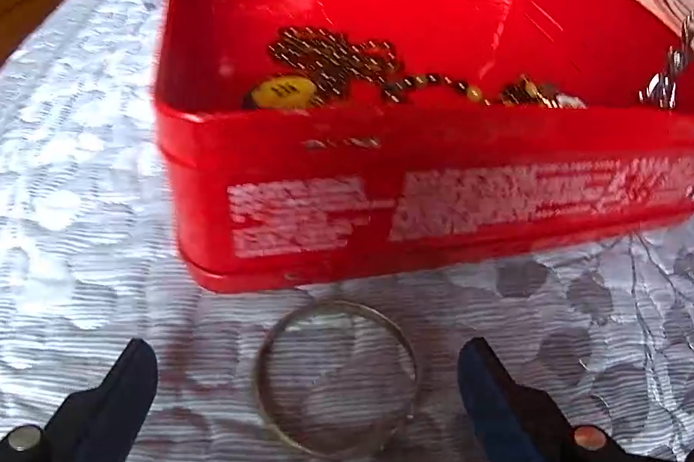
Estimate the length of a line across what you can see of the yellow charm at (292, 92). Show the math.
True size ≈ 2.9 cm
Opposite edges: (250, 92), (316, 92)
Size in pixels = 316 − 250 = 66 px
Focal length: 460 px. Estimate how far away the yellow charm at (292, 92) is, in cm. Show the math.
Distance from the camera = focal length × true size / size in pixels = 460 × 2.9 / 66 = 20.2 cm
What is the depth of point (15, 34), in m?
1.216
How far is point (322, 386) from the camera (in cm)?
12.8
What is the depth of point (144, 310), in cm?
13.9
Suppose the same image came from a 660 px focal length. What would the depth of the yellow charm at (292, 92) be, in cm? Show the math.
Distance from the camera = focal length × true size / size in pixels = 660 × 2.9 / 66 = 29.0 cm
